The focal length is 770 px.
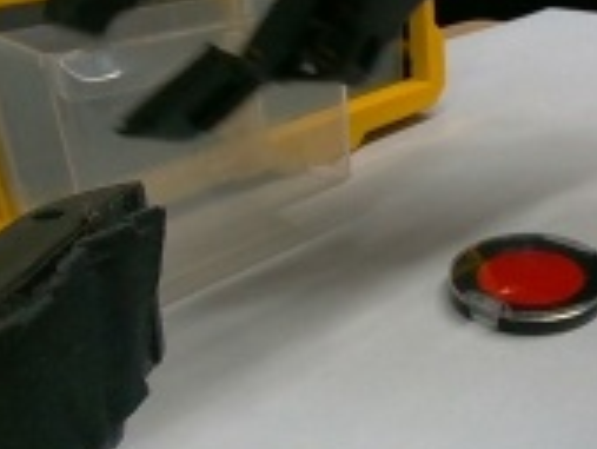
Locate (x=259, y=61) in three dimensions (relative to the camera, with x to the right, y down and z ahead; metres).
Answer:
(-0.010, -0.045, 0.217)

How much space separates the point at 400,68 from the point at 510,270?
20.8 cm

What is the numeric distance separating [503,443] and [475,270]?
84 mm

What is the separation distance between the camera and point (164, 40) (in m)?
0.262

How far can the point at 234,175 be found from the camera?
0.306 m

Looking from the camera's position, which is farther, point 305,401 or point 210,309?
point 210,309

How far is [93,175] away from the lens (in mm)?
273

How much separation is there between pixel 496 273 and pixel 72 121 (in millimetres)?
154

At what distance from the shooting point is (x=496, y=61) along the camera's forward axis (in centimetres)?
56.4

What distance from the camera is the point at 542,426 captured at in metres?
0.220

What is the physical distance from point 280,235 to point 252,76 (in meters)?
0.135

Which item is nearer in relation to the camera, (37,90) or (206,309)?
(37,90)

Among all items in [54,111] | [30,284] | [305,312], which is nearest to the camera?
[30,284]

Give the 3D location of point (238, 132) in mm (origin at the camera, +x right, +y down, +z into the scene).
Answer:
(-21, -35, 299)

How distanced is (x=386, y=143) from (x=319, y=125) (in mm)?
123

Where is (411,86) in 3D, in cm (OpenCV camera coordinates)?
(6.8, -8.3, 45.4)

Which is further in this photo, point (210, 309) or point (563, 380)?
point (210, 309)

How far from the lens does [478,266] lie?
28.7 cm

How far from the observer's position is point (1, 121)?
0.314 meters

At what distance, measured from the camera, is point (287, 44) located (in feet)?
0.695

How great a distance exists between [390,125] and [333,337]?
21.9 cm

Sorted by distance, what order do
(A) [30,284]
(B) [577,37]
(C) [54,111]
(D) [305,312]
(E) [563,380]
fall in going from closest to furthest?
(A) [30,284], (E) [563,380], (C) [54,111], (D) [305,312], (B) [577,37]

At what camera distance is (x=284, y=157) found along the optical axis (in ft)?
1.040
